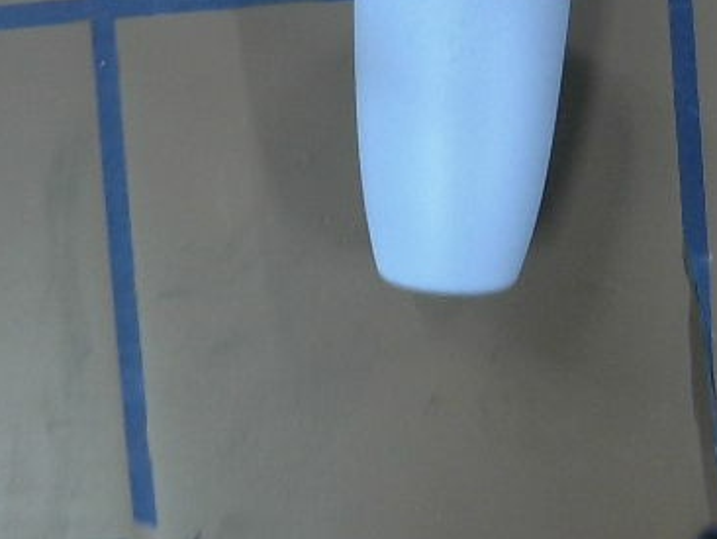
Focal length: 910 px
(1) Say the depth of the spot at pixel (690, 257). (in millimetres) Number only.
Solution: 379
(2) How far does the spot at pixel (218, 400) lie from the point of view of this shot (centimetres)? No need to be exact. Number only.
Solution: 38
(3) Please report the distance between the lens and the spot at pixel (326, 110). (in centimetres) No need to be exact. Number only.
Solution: 37
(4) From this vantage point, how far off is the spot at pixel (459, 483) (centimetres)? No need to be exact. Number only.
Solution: 39
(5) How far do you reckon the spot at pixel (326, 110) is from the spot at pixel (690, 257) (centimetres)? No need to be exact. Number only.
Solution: 16
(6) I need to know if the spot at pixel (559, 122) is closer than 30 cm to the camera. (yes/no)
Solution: no
